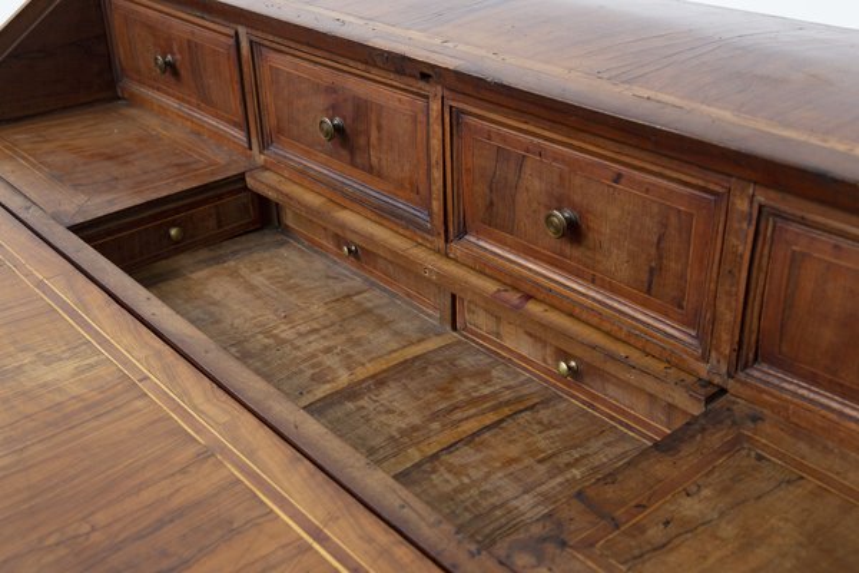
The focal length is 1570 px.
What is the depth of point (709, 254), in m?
1.065
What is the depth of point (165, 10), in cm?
152.2
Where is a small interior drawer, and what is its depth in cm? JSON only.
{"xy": [348, 135], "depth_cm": 133.7}
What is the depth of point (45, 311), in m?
1.161
